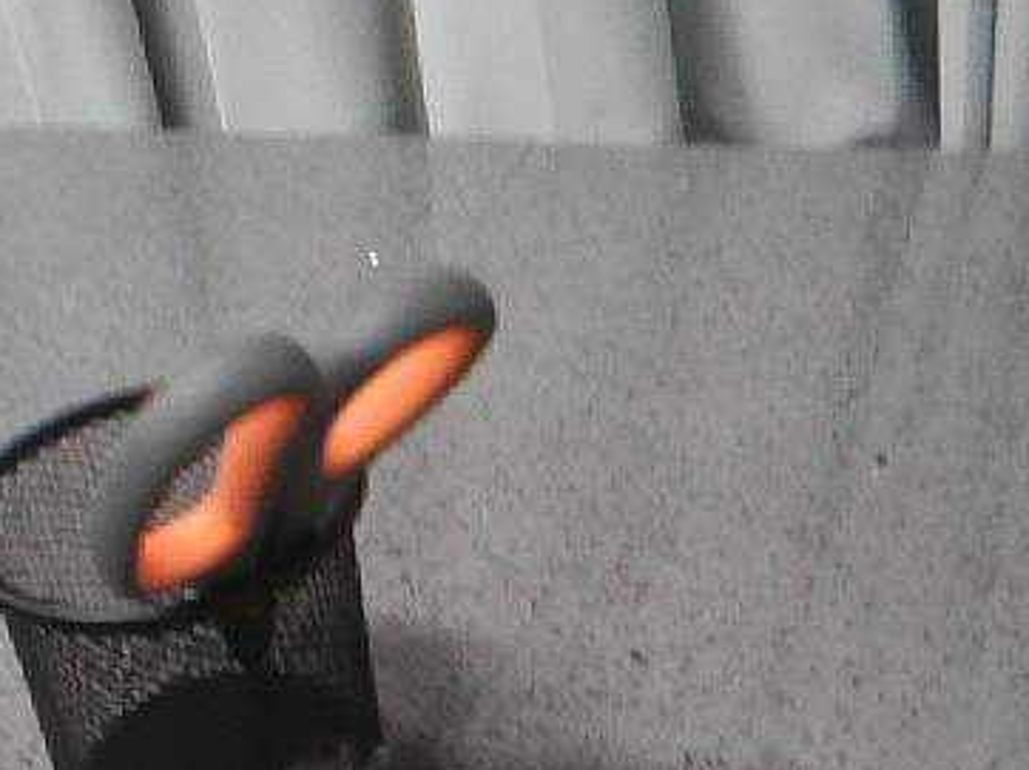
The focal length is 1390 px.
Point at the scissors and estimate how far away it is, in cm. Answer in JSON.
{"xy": [302, 419], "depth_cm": 21.7}
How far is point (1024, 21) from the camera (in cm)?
60.7
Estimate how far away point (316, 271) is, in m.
0.600
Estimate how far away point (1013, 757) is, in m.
0.338
